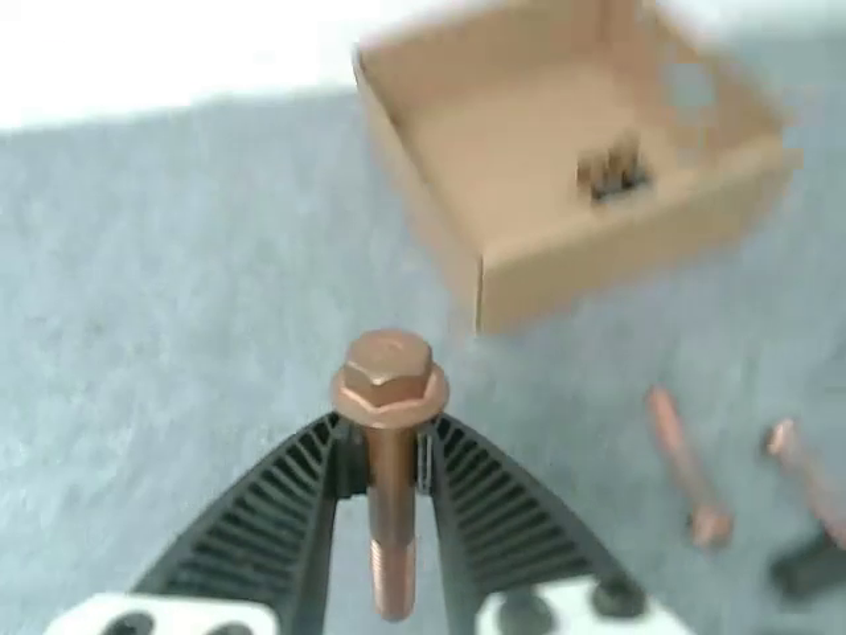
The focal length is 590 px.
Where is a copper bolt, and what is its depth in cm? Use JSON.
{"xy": [709, 521], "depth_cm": 26.8}
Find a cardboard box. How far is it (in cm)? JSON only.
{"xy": [489, 102], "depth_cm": 43.3}
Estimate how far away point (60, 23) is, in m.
0.40
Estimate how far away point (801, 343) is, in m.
0.33
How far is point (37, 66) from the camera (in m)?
0.42
